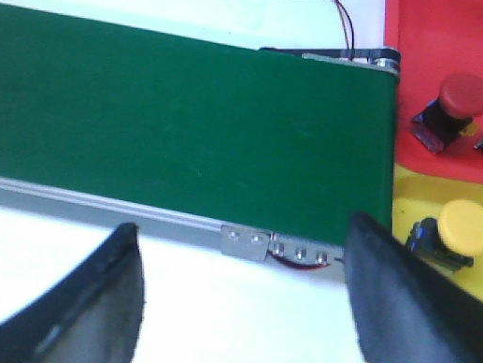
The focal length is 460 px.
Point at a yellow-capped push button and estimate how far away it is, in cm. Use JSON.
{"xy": [468, 231], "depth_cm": 29.9}
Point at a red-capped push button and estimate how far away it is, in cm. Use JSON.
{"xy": [466, 95], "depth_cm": 34.5}
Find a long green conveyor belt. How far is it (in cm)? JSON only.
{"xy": [269, 140], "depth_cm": 33.2}
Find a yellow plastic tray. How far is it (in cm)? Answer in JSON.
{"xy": [420, 195], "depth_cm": 38.4}
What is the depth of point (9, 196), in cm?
37.7
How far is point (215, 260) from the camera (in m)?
0.36
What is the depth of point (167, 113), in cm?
33.9
